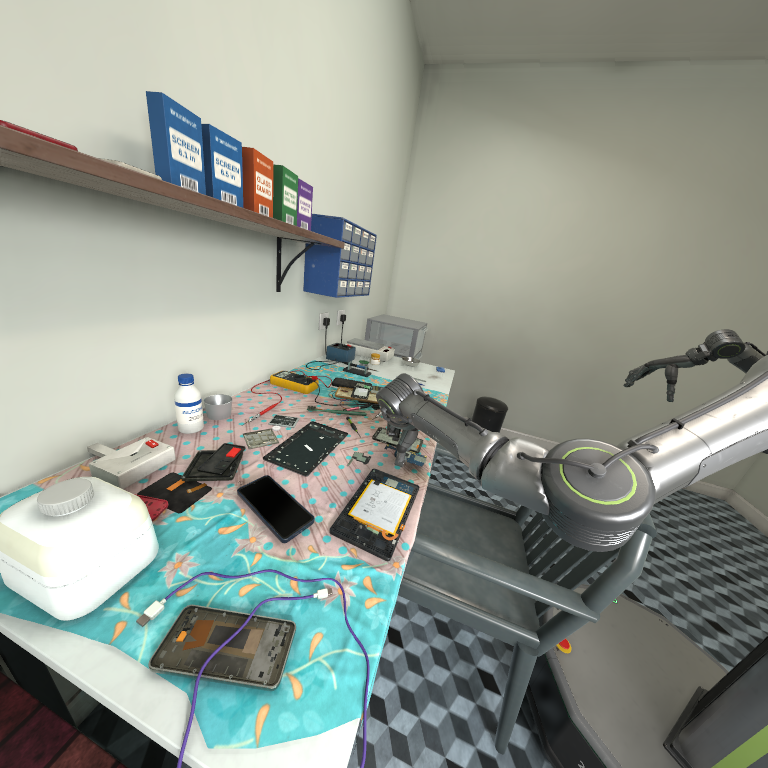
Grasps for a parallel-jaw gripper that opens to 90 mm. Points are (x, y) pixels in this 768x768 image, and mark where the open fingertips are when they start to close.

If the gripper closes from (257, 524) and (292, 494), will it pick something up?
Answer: Yes

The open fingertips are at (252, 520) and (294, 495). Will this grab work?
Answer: Yes

